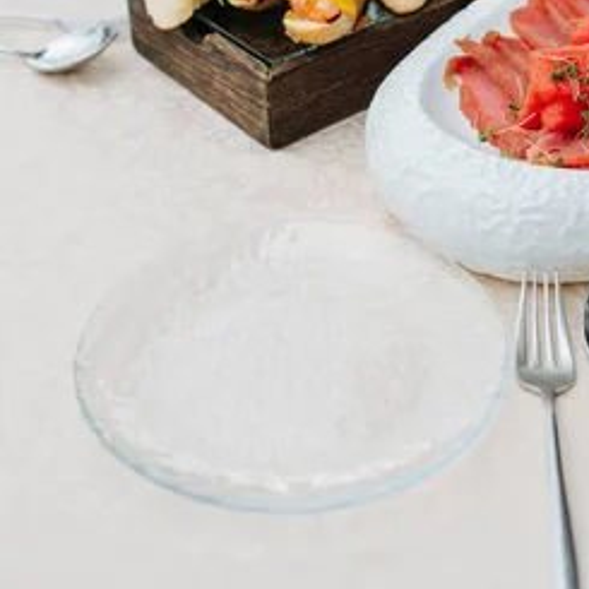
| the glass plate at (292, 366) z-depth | 96.3 cm |
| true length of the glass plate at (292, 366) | 19.0 cm |
